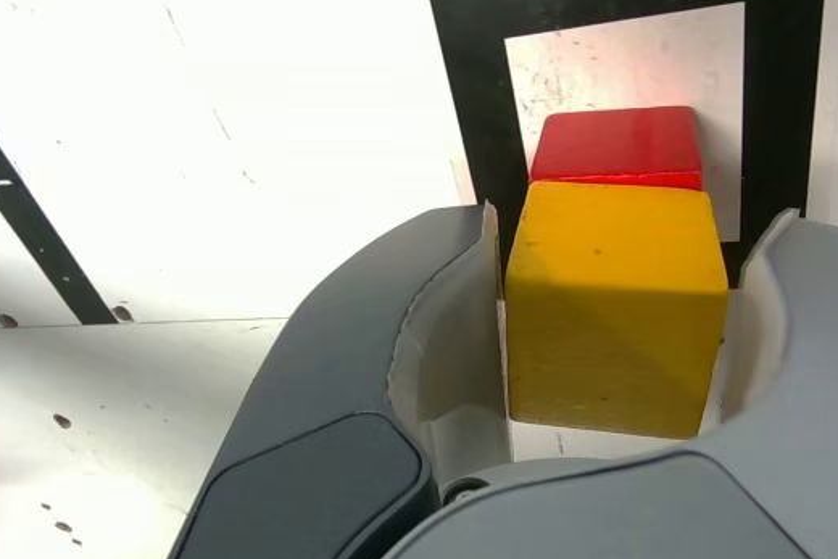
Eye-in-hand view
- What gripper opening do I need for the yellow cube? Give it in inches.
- 1.5 inches.
